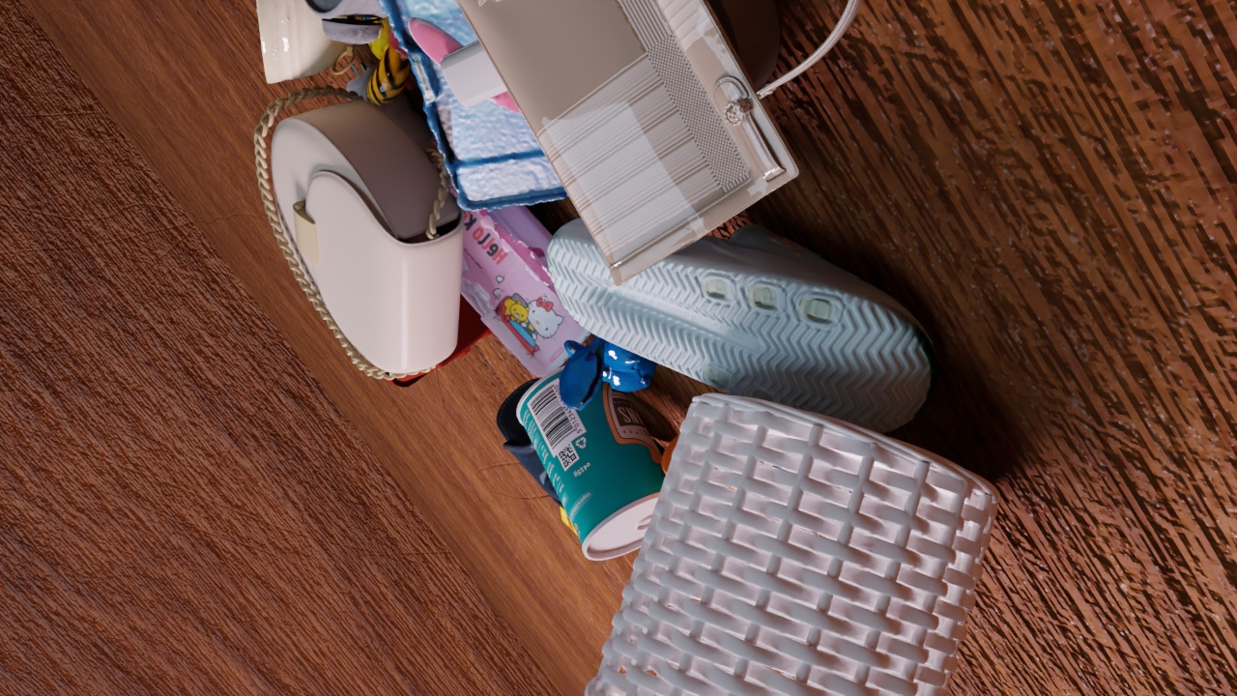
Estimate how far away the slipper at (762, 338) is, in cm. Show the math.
Edge pixels: (555, 232), (929, 392)
Real size parallel to the image plane ≈ 24.3 cm
Size in pixels = sqrt((929 - 555)^2 + (392 - 232)^2) = 407 px
Focal length ≈ 890 px
Distance = focal length * real size / size in pixels = 890 * 24.3 / 407 = 53.1 cm
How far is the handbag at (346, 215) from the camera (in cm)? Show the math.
Edge pixels: (307, 87), (418, 377)
Real size parallel to the image plane ≈ 26.5 cm
Size in pixels = sqrt((418 - 307)^2 + (377 - 87)^2) = 311 px
Distance = focal length * real size / size in pixels = 890 * 26.5 / 311 = 75.8 cm
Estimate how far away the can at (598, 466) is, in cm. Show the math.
Edge pixels: (545, 378), (636, 549)
Real size parallel to the image plane ≈ 17.0 cm
Size in pixels = sqrt((636 - 545)^2 + (549 - 378)^2) = 194 px
Distance = focal length * real size / size in pixels = 890 * 17.0 / 194 = 78.0 cm
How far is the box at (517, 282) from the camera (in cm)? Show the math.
Edge pixels: (482, 209), (548, 376)
Real size parallel to the image plane ≈ 15.2 cm
Size in pixels = sqrt((548 - 482)^2 + (376 - 209)^2) = 180 px
Distance = focal length * real size / size in pixels = 890 * 15.2 / 180 = 75.2 cm
